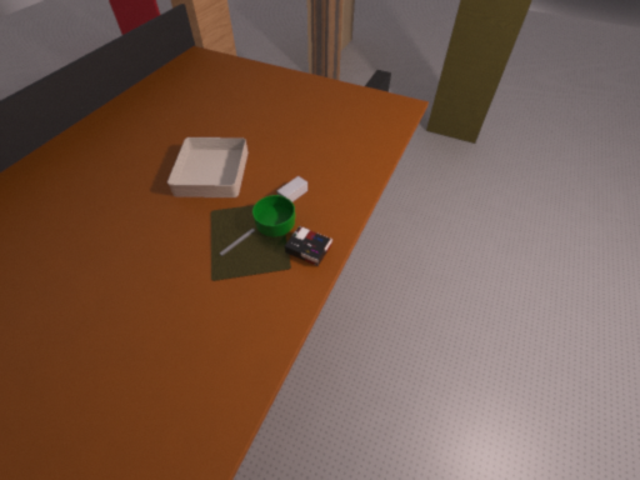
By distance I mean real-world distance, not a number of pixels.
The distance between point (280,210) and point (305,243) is 0.164m.
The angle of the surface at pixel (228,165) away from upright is 90°.
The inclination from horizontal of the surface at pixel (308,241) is 0°.
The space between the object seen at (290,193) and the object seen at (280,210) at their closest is 0.011m.
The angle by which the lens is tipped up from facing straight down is 39°.
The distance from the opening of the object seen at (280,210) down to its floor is 0.042m.
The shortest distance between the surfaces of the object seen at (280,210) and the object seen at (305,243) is 0.025m.
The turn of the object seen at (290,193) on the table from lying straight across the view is 47°.
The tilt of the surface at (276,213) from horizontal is 2°.
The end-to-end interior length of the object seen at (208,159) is 0.231m.
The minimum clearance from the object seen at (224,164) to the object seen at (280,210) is 0.106m.
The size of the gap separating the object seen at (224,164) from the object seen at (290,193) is 0.127m.
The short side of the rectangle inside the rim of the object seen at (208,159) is 0.203m.
